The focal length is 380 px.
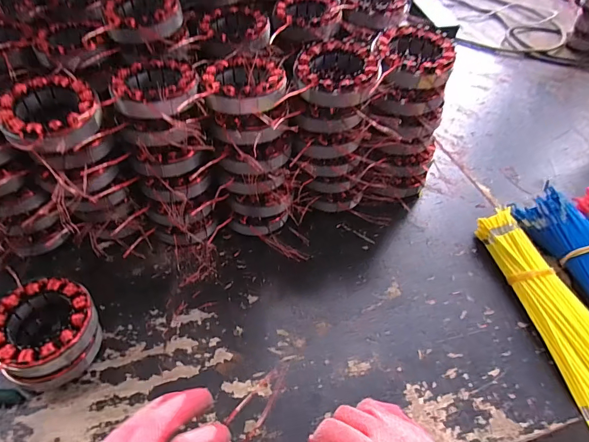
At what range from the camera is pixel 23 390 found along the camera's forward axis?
32.8 cm

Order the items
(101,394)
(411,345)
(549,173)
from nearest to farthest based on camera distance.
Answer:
(101,394), (411,345), (549,173)

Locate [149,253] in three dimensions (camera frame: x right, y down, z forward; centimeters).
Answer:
(-17.9, 4.0, 45.0)

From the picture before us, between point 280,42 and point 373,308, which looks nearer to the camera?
point 373,308

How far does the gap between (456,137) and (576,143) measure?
0.621ft

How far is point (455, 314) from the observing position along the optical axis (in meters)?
0.432

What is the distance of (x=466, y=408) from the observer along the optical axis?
1.197 ft

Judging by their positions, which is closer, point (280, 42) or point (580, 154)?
point (280, 42)

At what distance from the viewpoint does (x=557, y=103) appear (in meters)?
0.729

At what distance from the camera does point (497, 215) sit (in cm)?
48.7

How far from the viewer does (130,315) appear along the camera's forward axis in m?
0.394

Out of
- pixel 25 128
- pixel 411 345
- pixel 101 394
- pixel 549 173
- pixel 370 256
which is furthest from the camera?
pixel 549 173

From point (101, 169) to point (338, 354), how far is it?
31.0 cm

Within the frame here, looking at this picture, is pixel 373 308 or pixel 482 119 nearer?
pixel 373 308

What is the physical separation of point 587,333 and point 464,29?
0.762m

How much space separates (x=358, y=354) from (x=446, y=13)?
75.1 cm

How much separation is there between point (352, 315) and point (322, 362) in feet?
0.214

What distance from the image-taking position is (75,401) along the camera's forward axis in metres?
0.331

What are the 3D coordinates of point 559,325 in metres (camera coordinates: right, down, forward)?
(0.263, 0.105, 0.409)

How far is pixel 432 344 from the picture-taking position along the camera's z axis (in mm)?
405

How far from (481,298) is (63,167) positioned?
45.6 cm

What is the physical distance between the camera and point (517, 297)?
1.453 ft

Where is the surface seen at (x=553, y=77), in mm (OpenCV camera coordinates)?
(494, -276, 786)
